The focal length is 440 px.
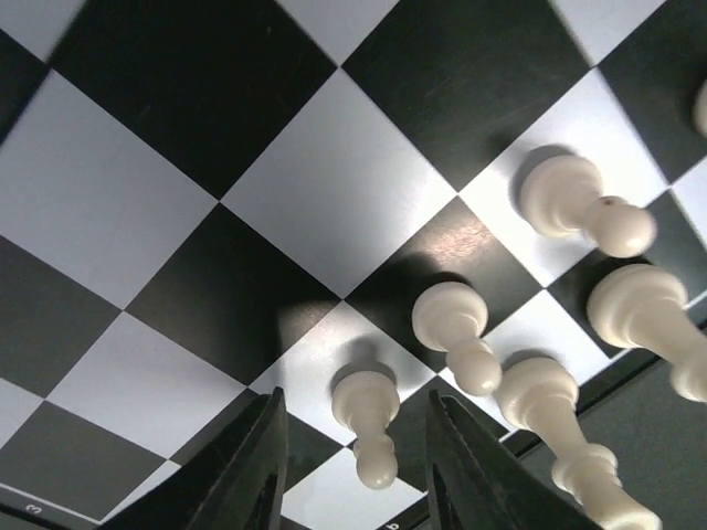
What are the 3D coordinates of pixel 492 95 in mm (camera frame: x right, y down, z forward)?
(24, -30, 75)

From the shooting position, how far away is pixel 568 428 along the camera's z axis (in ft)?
0.297

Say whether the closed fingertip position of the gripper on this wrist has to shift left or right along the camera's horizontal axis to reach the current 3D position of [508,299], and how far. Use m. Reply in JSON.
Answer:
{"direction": "right", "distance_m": 0.033}

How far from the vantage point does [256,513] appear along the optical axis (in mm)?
78

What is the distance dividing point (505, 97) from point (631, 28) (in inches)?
0.92

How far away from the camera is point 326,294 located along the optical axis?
9.0cm

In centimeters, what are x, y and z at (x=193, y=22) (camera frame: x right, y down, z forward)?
(-2.5, -3.8, 6.6)

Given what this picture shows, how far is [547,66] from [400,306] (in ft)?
0.173

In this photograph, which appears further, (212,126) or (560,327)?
(560,327)

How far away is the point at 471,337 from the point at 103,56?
78mm

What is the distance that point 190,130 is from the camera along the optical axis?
0.073 metres

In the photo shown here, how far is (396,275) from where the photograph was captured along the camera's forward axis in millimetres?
90

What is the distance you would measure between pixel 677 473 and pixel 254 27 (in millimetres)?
200

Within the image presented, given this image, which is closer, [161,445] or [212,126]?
[212,126]

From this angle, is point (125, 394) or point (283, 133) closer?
point (283, 133)

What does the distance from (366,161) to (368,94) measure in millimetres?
11

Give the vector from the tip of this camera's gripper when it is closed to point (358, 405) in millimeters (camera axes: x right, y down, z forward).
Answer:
(0, -2, 1)

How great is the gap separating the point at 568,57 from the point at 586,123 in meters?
0.012

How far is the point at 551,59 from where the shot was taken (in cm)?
7.3

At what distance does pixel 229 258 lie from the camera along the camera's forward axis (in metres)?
0.084

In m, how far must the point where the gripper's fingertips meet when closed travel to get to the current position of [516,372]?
0.039

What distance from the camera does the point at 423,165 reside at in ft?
0.261

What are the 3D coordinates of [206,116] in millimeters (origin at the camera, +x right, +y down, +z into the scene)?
(-25, -25, 72)

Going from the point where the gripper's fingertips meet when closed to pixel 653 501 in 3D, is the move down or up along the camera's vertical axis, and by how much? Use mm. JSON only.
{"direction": "down", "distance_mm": 58}

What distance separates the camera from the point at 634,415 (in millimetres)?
142
